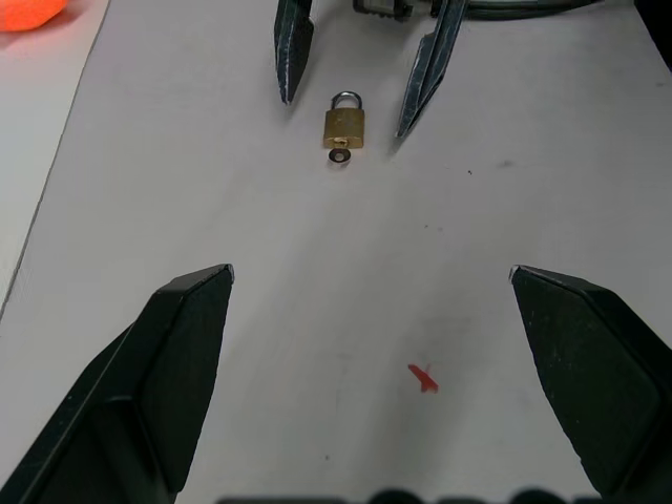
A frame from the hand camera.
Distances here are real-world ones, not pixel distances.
<question>Based on this photo, what's the distance between point column 86, row 105 and point column 362, row 163?</question>
<answer>about 0.207 m</answer>
<question>What's the camera depth reading for point column 86, row 105?</question>
<answer>about 0.291 m</answer>
<question>At what distance from the camera does point column 210, row 219 appear?</question>
<answer>about 0.231 m</answer>
<question>Estimate how far from the lens point column 519, row 184 is.</question>
<answer>about 0.221 m</answer>
<question>How far is point column 548, row 70 from where the picture was taken?</question>
<answer>about 0.256 m</answer>
